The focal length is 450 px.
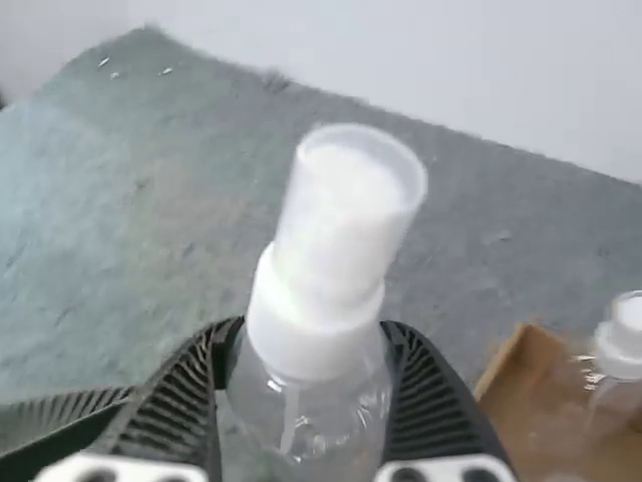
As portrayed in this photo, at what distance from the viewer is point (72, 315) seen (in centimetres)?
36.5

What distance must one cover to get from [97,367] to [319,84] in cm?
39.2

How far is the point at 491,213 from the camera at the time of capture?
0.412 m

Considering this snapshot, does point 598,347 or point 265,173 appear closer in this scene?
point 598,347

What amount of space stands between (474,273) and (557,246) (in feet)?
0.258

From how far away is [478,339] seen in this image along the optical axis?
33.2 cm

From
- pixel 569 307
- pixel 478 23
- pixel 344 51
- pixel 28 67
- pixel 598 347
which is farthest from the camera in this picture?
pixel 28 67

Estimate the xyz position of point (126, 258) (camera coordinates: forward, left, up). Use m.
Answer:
(0.401, 0.180, -0.014)

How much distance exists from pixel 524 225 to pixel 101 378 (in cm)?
36.3

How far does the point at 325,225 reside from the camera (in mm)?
80

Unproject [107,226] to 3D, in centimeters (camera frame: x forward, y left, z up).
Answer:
(42.8, 21.0, 1.5)

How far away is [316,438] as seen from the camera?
0.364ft

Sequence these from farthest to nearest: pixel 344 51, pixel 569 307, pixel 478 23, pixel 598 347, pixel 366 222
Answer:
1. pixel 344 51
2. pixel 478 23
3. pixel 569 307
4. pixel 598 347
5. pixel 366 222

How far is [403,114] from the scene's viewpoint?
1.690 feet

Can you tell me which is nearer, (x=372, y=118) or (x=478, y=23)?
(x=478, y=23)

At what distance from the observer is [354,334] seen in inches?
3.83

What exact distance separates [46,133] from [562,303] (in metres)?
0.573

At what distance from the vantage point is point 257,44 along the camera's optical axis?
1.856 ft

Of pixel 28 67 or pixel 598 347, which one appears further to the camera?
pixel 28 67

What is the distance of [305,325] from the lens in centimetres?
9.3

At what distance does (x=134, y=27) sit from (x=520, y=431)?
70.8 cm

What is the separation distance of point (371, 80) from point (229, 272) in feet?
0.903

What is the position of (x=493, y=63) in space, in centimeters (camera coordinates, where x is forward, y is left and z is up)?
(42.3, -15.1, 16.6)
